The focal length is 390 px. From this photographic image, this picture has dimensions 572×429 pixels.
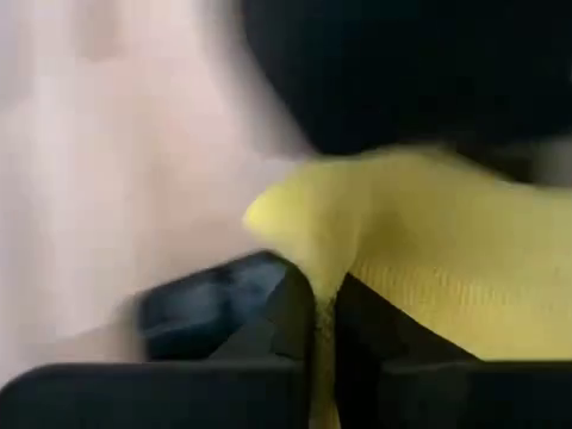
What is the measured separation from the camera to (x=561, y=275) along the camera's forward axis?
0.364 ft

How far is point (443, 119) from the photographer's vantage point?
0.064 m

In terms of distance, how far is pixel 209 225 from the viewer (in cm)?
15.3

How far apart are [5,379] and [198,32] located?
0.163 meters

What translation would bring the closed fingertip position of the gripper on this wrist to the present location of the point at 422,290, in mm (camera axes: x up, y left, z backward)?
(-3, -30, -2)

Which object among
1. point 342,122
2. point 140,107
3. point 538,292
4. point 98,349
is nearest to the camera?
point 342,122

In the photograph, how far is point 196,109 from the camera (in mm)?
167

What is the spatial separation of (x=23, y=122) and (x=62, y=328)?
0.094 meters

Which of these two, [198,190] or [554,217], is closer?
[554,217]

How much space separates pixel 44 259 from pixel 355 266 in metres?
0.124

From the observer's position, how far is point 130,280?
0.489ft

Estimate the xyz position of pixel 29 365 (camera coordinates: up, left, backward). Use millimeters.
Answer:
(-57, 97, -143)

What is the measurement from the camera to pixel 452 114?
6.4 centimetres

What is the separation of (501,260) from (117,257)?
13.5 centimetres

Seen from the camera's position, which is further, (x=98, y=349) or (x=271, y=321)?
(x=98, y=349)

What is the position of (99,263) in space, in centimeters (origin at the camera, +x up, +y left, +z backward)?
(-2.0, 7.4, -15.1)

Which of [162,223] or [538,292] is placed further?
[162,223]

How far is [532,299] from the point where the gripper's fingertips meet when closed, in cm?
6.1

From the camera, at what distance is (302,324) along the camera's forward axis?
68mm

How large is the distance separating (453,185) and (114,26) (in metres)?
0.167

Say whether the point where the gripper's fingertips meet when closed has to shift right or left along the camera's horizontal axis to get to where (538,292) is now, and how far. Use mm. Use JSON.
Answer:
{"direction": "right", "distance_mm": 63}

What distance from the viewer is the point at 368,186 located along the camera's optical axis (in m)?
0.113

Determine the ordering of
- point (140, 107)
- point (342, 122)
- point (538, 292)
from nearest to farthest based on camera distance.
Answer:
point (342, 122), point (538, 292), point (140, 107)

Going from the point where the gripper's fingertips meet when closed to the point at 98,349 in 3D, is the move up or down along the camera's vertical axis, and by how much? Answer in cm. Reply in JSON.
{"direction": "down", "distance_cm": 3.2}

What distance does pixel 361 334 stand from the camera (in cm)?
6.7

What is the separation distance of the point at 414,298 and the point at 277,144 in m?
0.083

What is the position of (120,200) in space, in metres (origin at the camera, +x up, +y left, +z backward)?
(0.006, 0.068, -0.158)
